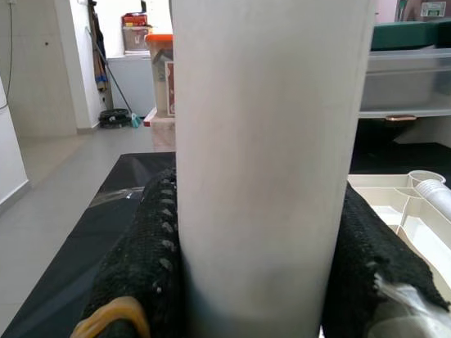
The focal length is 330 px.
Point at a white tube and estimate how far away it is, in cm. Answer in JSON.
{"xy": [272, 37], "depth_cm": 5.2}
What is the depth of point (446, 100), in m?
0.814
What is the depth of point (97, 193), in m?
0.639
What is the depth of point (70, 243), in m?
0.489
